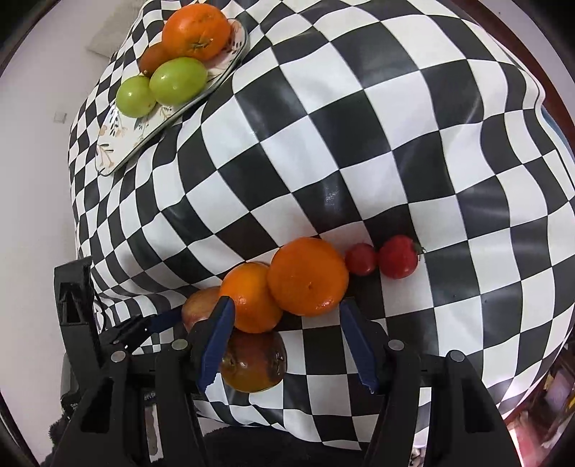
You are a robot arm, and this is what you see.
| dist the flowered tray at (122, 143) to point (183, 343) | 334 millimeters |
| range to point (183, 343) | 75 millimeters |
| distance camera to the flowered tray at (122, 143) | 245 millimeters |
